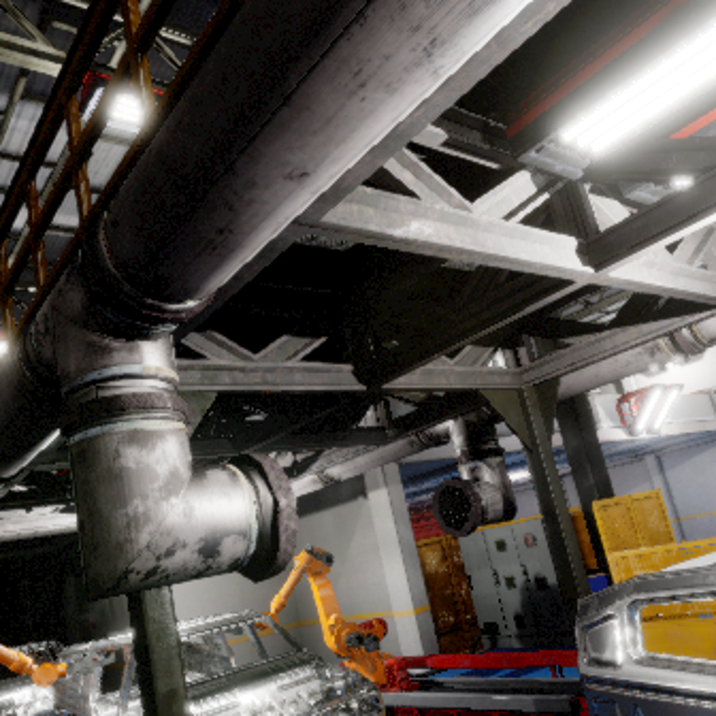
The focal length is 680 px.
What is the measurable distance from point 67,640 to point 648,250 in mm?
17177

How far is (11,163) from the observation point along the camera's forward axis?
10.9 meters

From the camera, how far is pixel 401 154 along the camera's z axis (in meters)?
3.07

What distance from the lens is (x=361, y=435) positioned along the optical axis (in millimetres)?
7749

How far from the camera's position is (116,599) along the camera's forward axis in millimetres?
13895

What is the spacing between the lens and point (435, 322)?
15.6 feet

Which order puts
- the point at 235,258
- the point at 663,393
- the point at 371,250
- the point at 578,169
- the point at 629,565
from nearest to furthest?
the point at 235,258, the point at 578,169, the point at 371,250, the point at 629,565, the point at 663,393

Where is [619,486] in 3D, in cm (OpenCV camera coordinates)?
(1113, 563, 2894)

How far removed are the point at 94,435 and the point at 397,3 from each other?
1959 mm

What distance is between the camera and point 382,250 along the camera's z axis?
487 cm

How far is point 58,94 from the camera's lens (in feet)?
15.1

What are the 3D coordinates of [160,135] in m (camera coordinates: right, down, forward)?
(-0.61, -0.67, 2.15)

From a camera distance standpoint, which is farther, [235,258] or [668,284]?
[668,284]

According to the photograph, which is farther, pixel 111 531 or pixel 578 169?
pixel 578 169

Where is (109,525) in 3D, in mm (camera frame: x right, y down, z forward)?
(-966, 659, 2590)

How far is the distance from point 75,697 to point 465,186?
23.9 ft

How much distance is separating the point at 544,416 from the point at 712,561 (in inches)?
110

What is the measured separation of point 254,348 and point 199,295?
3.70 metres

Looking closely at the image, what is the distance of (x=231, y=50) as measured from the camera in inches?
71.3

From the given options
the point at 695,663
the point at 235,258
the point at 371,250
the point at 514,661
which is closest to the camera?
the point at 235,258

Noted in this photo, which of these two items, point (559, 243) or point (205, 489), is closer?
point (205, 489)

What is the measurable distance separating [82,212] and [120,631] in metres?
12.0

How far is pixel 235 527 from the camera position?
2.83 meters
